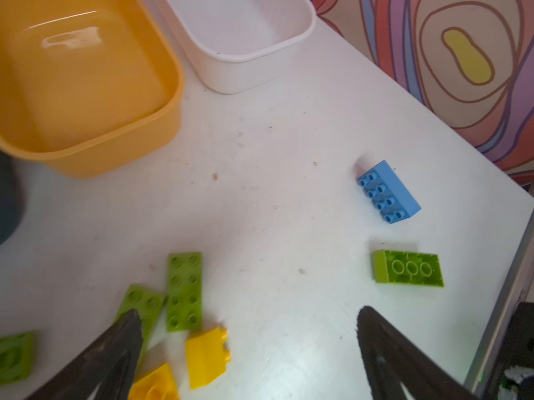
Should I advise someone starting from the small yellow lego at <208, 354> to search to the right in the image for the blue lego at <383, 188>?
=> yes
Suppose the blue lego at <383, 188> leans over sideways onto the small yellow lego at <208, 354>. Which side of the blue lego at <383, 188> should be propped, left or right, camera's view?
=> left
